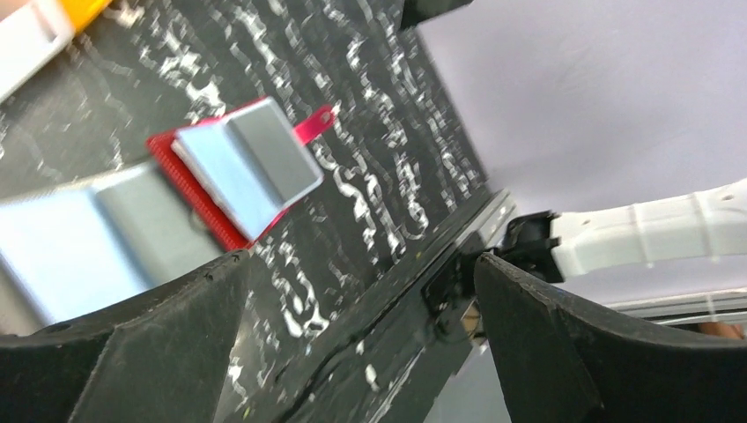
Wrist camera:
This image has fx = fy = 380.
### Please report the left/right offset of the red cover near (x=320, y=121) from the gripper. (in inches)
My estimate is 1.8 inches left.

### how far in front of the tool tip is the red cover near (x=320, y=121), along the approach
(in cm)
The red cover near (x=320, y=121) is 24.9 centimeters ahead.

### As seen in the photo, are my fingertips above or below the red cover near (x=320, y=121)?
In the photo, the fingertips are below the red cover near (x=320, y=121).

